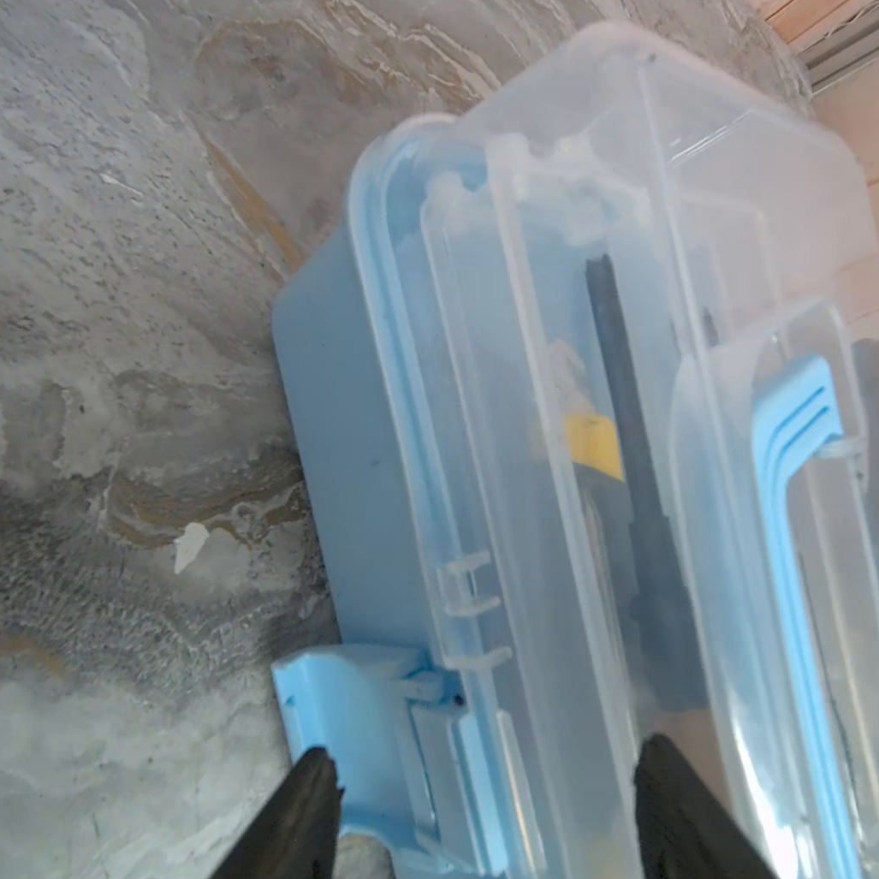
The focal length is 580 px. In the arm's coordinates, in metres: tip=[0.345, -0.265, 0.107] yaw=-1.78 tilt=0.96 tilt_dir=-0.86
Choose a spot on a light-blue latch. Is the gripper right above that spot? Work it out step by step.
Light-blue latch: pixel (347, 716)
Going straight down, the gripper lands at: (275, 708)
Error right in the image: about 0.010 m
Error up in the image: about -0.001 m
Image right, in the arm's axes = (cos(yaw), sin(yaw)) = (cos(-1.78), sin(-1.78)) = (-0.208, -0.978)
Image up, in the arm's axes = (-sin(yaw), cos(yaw)) = (0.978, -0.208)
Move = error right * image right + error up * image up = 0.010 * (-0.208, -0.978) + (-0.001) * (0.978, -0.208) = (-0.003, -0.010) m
New position = tip + move = (0.345, -0.265) + (-0.003, -0.010) = (0.342, -0.275) m
Distance to move = sqrt((-0.003)^2 + (-0.010)^2) = 0.010 m
Lined up (within 0.02 m)? 0.010 < 0.02, so yes
